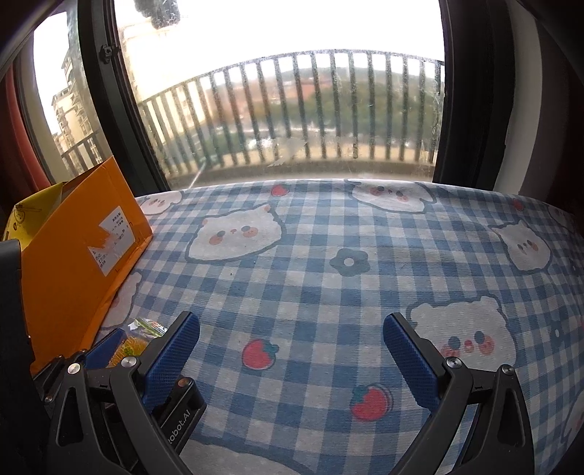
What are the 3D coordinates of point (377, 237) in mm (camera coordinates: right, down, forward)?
(79, -12, 193)

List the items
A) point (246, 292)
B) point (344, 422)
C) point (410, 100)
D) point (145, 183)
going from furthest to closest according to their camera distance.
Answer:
point (145, 183), point (410, 100), point (246, 292), point (344, 422)

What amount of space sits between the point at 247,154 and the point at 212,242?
349 millimetres

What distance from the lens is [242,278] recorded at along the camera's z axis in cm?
18.4

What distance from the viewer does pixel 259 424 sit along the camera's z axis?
0.103 meters

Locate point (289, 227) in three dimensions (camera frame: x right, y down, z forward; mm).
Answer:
(-1, -22, 219)

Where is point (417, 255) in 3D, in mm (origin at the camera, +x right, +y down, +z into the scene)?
(109, 5, 171)

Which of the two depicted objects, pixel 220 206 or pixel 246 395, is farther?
pixel 220 206

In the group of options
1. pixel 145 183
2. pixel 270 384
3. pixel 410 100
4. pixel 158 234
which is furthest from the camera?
pixel 145 183

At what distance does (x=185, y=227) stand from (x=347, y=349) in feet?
0.725

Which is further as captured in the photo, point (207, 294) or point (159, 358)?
point (207, 294)

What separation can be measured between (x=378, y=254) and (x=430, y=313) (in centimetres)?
6.7

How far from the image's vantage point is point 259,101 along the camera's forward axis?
0.392m

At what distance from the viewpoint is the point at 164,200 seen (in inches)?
12.29

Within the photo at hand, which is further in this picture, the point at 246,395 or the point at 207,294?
the point at 207,294

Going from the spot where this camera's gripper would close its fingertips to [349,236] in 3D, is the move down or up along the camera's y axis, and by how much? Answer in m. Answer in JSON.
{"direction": "up", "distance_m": 0.050}

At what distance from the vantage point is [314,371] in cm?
12.4

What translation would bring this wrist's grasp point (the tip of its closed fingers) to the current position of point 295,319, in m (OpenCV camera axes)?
(0.002, 0.012, 0.023)

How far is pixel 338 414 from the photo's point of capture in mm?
103

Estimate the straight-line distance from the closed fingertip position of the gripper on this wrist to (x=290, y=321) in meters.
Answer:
0.026

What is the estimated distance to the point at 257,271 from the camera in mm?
187

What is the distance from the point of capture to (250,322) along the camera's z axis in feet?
0.508

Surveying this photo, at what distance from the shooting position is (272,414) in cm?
10.8

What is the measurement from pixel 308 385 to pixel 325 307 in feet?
0.186

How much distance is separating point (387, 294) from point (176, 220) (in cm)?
25.6

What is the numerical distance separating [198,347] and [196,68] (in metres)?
0.518

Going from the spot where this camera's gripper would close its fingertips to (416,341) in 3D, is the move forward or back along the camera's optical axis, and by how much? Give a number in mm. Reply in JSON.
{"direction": "back", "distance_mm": 51}
